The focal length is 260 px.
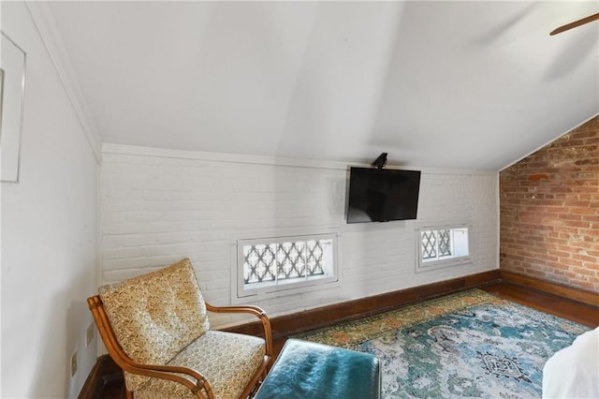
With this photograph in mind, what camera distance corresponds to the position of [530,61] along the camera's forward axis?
2219 millimetres

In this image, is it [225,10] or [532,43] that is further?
[532,43]

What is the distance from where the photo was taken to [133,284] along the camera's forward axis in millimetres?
1502

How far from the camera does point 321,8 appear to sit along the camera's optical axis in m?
1.46

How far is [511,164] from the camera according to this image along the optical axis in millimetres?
4168

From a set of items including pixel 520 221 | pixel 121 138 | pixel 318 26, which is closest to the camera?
pixel 318 26

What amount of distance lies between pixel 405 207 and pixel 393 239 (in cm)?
44

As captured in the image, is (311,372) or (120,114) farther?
(120,114)

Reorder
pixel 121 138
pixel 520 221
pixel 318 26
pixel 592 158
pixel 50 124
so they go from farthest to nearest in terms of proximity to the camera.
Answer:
pixel 520 221, pixel 592 158, pixel 121 138, pixel 318 26, pixel 50 124

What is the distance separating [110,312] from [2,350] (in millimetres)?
500

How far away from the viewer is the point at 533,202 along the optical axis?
3.91m

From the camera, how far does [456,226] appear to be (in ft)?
12.8

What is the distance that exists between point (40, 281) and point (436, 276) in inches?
160

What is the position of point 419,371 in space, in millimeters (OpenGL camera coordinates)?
(963, -1376, -2086)

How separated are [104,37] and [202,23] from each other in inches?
20.1

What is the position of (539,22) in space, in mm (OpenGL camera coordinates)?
(1759, 1300, -1908)

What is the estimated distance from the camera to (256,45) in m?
1.57

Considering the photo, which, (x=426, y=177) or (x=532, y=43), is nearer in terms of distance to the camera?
(x=532, y=43)

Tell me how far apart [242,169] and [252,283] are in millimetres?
1128

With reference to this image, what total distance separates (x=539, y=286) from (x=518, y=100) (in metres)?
2.83

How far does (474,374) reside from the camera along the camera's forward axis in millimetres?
2041

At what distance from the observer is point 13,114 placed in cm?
90

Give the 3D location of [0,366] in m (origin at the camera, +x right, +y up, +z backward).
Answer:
(-0.97, -0.54, -0.84)
